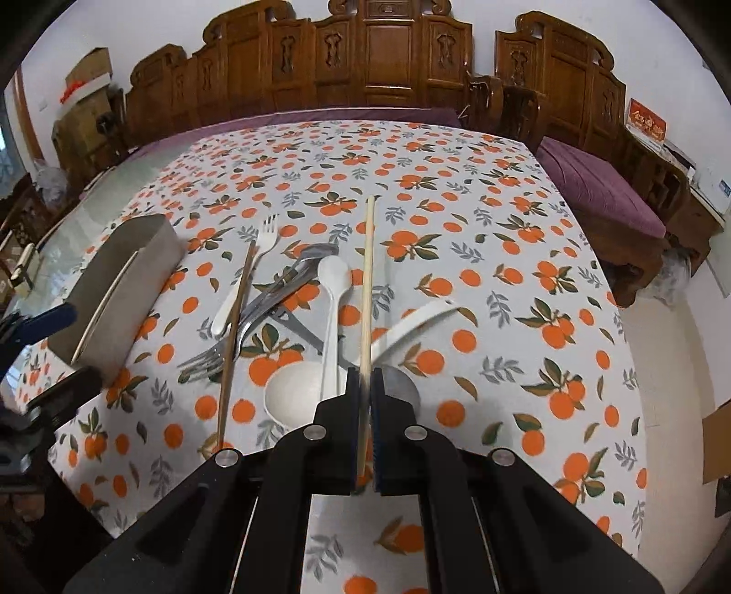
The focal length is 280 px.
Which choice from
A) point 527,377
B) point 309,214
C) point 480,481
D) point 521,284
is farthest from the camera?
point 309,214

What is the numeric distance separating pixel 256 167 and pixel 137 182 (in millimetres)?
415

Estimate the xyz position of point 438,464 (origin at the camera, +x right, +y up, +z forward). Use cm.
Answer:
(2.0, -4.2, 6.5)

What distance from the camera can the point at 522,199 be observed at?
13.52 inches

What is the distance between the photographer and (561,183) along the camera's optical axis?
22.94 inches

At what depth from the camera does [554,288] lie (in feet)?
0.812

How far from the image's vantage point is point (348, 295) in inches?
9.77

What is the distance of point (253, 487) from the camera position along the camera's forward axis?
65 mm

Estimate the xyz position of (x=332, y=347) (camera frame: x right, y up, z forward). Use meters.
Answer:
(-0.023, -0.029, 0.207)

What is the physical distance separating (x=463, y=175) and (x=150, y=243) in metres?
0.431

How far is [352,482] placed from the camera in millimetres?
67

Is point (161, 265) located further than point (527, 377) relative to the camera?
Yes

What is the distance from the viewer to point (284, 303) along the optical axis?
246 mm

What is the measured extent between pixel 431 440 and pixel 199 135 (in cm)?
151.0

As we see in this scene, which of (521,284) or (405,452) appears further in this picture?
(521,284)

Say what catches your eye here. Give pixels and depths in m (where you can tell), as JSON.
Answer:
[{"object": "metal spoon", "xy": [402, 384]}, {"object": "pale chopstick", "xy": [368, 283]}, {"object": "brown chopstick", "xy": [232, 335], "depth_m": 0.221}, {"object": "white fork", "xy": [267, 238], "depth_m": 0.299}]

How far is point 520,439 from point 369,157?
43.5 centimetres

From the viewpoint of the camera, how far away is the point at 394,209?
12.67 inches
